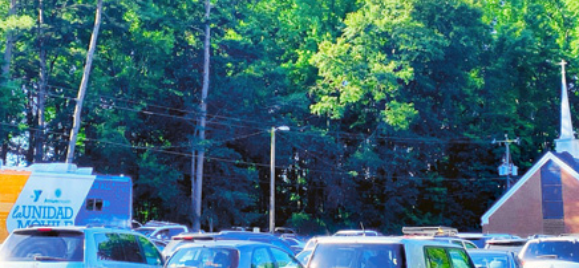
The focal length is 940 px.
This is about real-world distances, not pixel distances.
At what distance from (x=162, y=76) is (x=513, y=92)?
30726 millimetres

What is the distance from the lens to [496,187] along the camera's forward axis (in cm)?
7128

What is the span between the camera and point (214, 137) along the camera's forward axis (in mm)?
57735

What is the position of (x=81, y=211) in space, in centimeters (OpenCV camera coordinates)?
(-686, 256, 3078)

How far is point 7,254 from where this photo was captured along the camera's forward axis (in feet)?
48.7

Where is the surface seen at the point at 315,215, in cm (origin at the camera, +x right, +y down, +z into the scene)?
(183, 579, 6663)

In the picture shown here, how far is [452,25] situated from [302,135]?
1417 centimetres

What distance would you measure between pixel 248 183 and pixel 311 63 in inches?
411

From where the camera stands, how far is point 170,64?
59.4 metres

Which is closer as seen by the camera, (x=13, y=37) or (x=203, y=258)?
(x=203, y=258)

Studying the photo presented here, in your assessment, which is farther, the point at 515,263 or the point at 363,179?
the point at 363,179

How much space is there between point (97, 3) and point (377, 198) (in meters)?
24.1

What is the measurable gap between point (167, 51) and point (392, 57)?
16295mm

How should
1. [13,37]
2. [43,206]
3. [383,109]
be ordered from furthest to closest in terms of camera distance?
[383,109] → [13,37] → [43,206]

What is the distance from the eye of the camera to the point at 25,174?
95.6ft

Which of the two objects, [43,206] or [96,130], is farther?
[96,130]

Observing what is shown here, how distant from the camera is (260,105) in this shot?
5983cm

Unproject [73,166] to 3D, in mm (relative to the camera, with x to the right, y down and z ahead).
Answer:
(-7282, 1098, 31463)

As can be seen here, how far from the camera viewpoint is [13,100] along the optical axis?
169ft

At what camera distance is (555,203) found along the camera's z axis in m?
56.9

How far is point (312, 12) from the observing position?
7170 cm

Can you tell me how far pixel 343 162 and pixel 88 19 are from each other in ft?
65.9

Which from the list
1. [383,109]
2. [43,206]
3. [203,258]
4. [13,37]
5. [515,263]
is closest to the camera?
[203,258]
